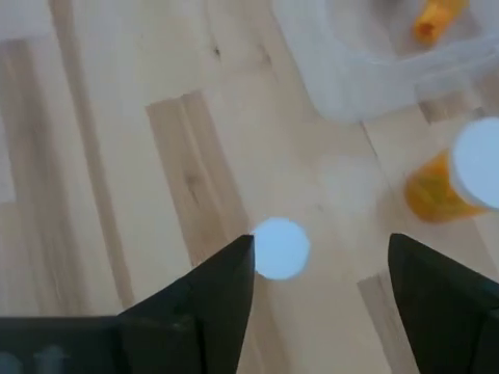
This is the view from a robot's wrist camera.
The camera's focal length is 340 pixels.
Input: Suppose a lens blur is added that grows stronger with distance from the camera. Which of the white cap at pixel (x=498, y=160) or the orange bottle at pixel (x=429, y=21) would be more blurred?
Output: the orange bottle
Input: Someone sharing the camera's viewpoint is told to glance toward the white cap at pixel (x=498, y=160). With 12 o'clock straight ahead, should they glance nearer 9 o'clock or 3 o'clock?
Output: 3 o'clock
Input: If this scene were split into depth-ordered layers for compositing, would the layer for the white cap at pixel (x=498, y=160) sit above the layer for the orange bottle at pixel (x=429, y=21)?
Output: yes
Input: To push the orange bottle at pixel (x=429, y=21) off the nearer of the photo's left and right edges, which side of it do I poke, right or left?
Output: left
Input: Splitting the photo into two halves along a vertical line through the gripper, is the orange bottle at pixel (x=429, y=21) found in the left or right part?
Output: right
